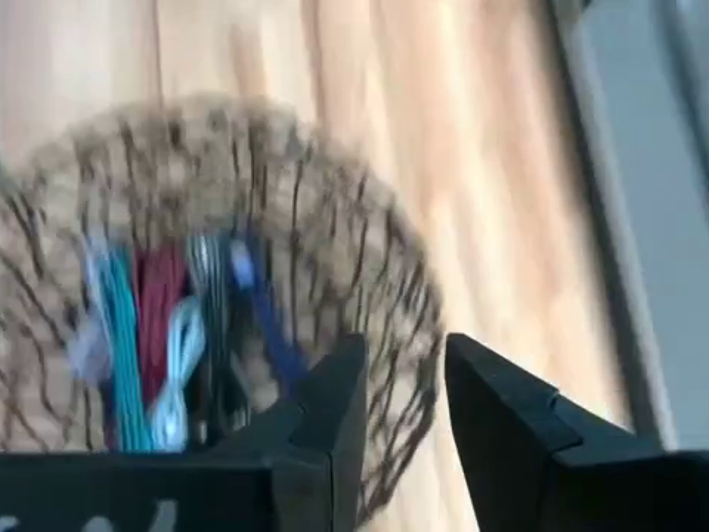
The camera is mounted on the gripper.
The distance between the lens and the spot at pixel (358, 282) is 422 millimetres.
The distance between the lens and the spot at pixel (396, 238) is 437 millimetres.
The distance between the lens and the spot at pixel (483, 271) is 446 millimetres.
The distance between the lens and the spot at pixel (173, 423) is 351 millimetres.
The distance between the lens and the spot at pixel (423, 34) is 480 millimetres.
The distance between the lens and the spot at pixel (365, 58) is 468 millimetres.
